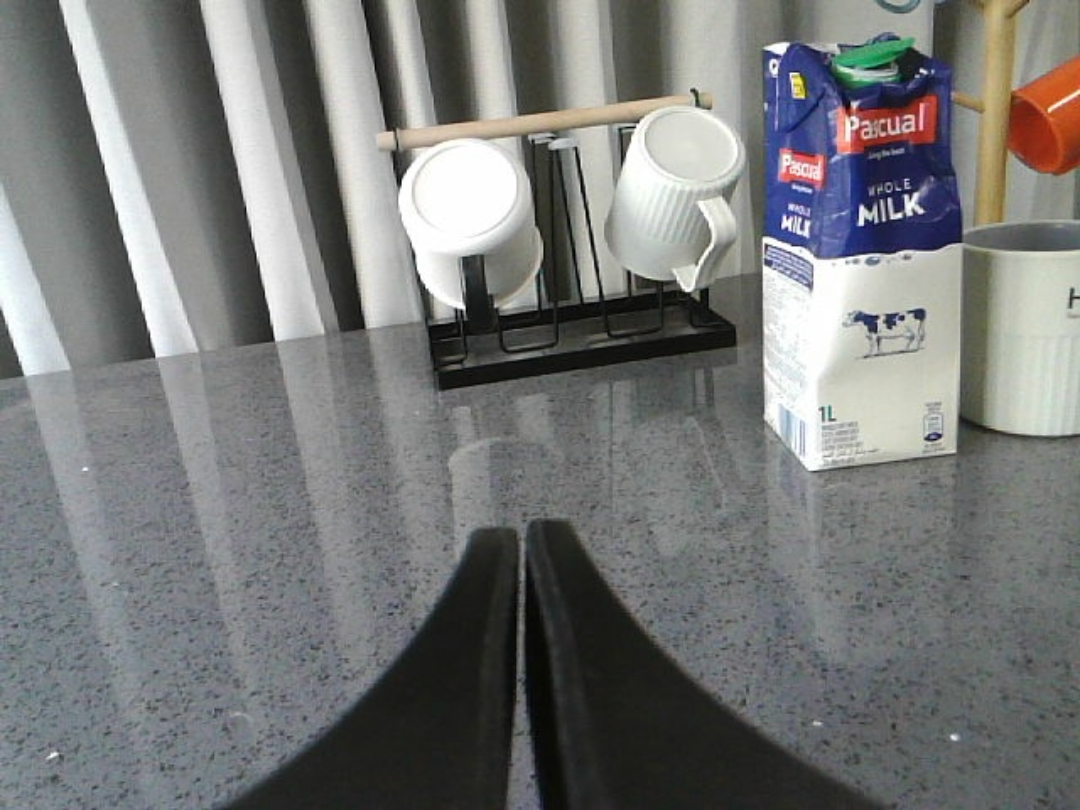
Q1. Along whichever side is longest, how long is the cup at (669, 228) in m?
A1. That's around 0.119 m.

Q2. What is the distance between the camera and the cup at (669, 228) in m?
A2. Close to 0.553 m.

